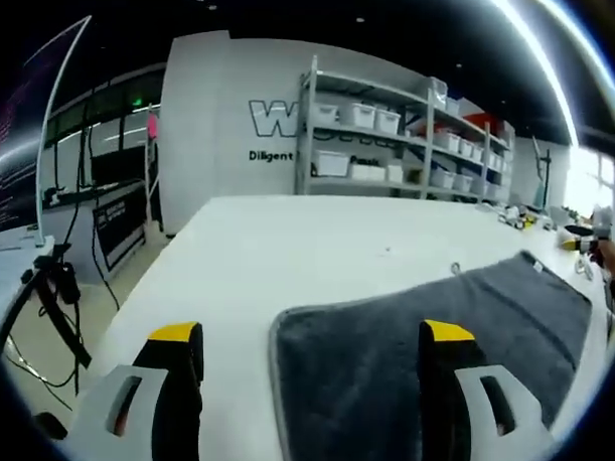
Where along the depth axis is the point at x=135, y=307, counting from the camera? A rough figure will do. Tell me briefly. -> Somewhere near 0.21 meters.
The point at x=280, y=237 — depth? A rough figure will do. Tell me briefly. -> Maybe 0.49 meters.
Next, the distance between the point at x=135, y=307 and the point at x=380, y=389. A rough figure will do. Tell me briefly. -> Straight line: 0.31 meters.
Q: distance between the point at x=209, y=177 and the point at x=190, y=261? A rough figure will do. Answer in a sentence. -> They're about 2.49 meters apart.
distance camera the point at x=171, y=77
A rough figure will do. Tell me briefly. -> Roughly 1.86 meters from the viewpoint.
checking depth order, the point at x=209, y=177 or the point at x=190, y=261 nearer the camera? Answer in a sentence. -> The point at x=190, y=261 is in front.
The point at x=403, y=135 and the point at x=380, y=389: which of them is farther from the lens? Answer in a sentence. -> That's the point at x=403, y=135.
